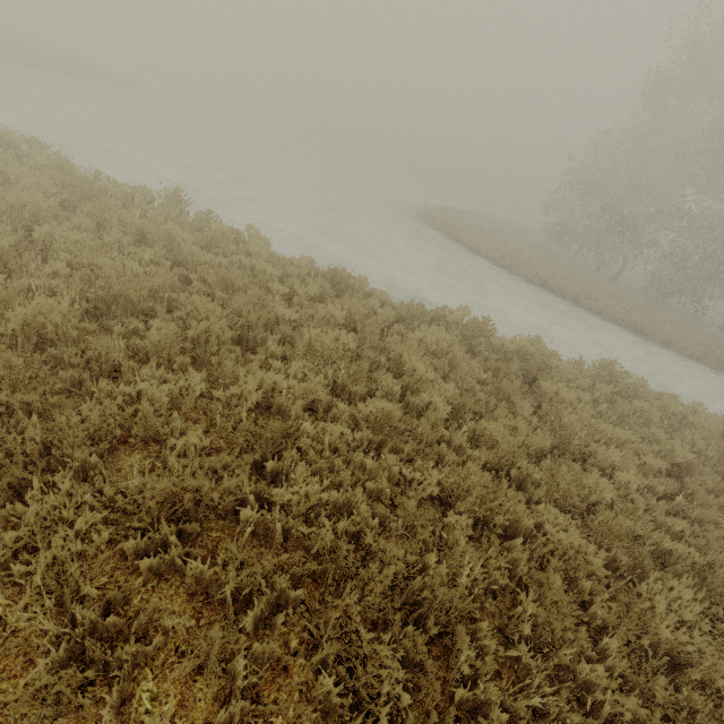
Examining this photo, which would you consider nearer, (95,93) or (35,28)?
(95,93)

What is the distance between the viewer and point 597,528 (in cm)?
452

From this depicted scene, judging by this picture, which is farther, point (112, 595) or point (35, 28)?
point (35, 28)

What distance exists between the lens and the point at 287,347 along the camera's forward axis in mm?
5746

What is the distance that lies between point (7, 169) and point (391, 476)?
10123mm

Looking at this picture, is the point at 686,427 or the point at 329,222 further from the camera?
the point at 329,222

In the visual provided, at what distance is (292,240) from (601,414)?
1017 cm

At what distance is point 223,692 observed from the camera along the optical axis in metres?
2.51

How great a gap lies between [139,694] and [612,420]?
847 centimetres

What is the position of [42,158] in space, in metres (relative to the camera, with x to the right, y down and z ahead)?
(-7.53, -4.79, 8.53)

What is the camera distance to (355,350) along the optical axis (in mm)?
6430

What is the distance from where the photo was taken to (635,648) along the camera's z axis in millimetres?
3729

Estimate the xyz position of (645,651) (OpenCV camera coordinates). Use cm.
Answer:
(291, 297, 371)

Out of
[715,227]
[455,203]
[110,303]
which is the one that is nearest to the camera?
[110,303]

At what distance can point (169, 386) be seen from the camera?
4180 mm

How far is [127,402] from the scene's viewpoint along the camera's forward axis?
4121 millimetres

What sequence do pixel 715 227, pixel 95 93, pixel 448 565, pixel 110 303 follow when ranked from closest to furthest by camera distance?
pixel 448 565 < pixel 110 303 < pixel 715 227 < pixel 95 93

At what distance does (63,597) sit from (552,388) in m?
7.52

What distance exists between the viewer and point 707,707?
3.05 metres

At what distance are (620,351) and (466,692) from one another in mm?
15097

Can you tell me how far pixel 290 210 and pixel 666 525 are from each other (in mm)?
15604

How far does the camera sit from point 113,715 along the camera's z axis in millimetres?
2119
